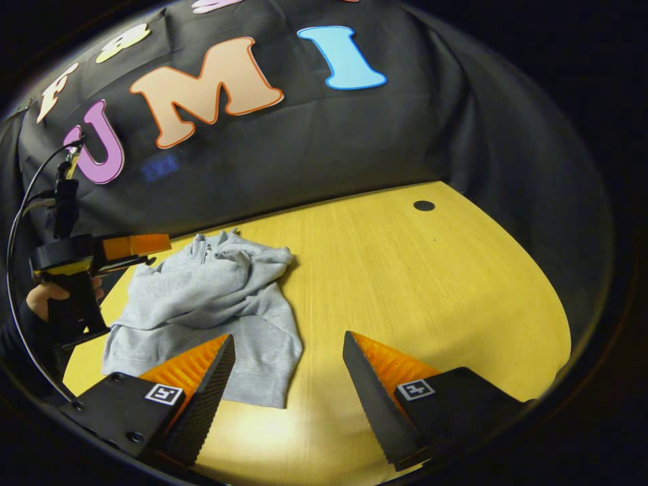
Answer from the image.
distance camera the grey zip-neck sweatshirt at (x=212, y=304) ~294 mm
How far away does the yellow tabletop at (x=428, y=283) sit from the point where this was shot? ~298 mm
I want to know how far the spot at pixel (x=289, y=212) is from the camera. ~598 mm
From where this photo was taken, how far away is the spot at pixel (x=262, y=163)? ~503 mm
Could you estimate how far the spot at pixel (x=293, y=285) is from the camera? ~359 mm
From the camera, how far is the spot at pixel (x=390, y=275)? ~332 mm
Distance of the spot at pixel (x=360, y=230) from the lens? ~452 mm
